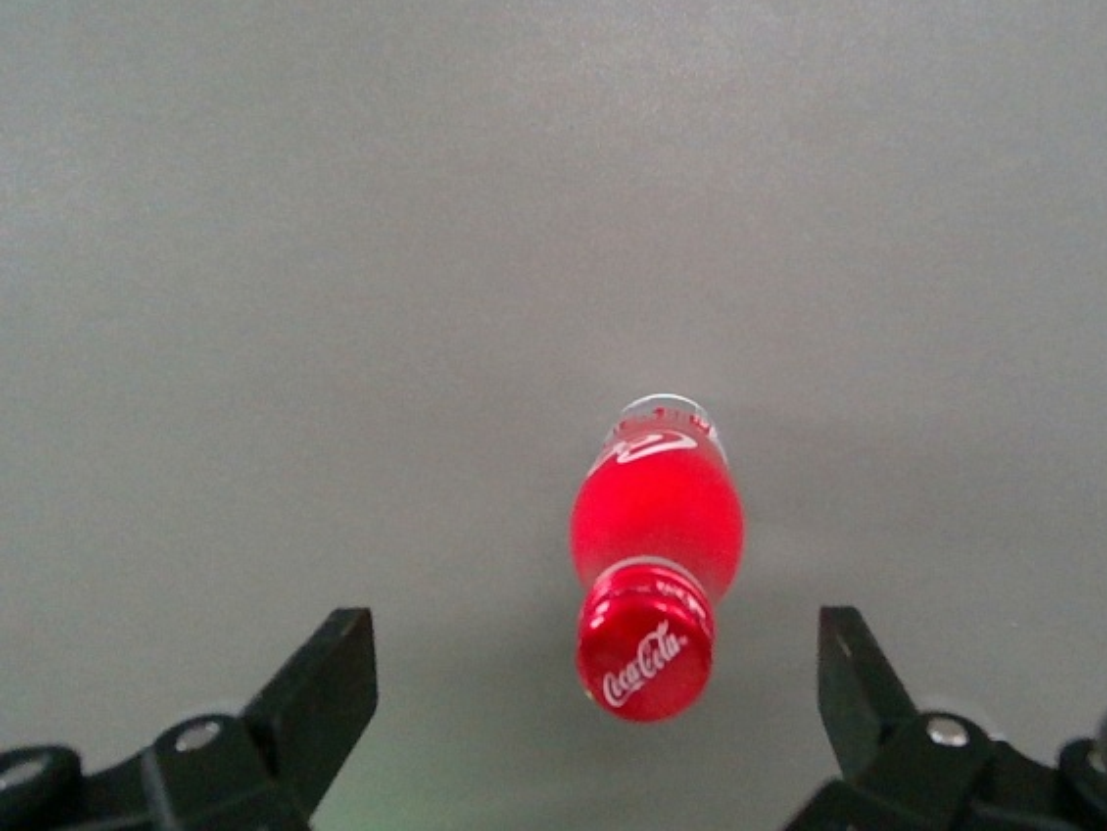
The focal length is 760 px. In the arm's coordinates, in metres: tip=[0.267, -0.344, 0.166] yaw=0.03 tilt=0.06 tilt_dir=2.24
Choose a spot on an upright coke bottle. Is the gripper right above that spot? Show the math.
Upright coke bottle: at (657, 577)
Spot straight below the gripper: (588, 621)
Offset right in the picture ≈ 0.014 m
Offset up in the picture ≈ 0.011 m
Picture right, in the arm's axes = (cos(yaw), sin(yaw)) = (cos(0.03), sin(0.03)) = (1.000, 0.030)
Picture up, in the arm's axes = (-sin(yaw), cos(yaw)) = (-0.030, 1.000)
Move = offset right × picture right + offset up × picture up = 0.014 × (1.000, 0.030) + 0.011 × (-0.030, 1.000) = (0.014, 0.011) m
New position = tip + move = (0.267, -0.344) + (0.014, 0.011) = (0.281, -0.333) m
Length of the move = √(0.014² + 0.011²) = 0.018 m
Lined up (within 0.02 m)? 0.018 < 0.02, so yes
